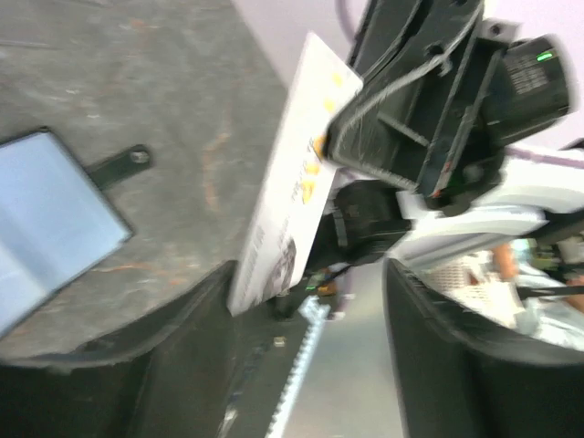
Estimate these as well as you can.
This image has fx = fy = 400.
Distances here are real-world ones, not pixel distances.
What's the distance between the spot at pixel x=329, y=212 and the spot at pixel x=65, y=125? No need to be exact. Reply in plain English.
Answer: The spot at pixel x=65, y=125 lies at a distance from the spot at pixel x=329, y=212 of about 27 cm.
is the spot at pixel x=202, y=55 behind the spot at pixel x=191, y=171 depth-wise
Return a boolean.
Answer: true
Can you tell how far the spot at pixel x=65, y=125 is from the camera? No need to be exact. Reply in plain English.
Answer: From where the picture was taken, the spot at pixel x=65, y=125 is about 32 cm away.
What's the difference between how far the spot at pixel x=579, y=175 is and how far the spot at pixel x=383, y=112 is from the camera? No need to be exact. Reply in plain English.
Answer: The depth gap between the spot at pixel x=383, y=112 and the farther spot at pixel x=579, y=175 is 24 cm.
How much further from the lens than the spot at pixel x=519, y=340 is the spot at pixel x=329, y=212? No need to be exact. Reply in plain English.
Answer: The camera's distance to the spot at pixel x=329, y=212 is greater than its distance to the spot at pixel x=519, y=340 by 39 cm.
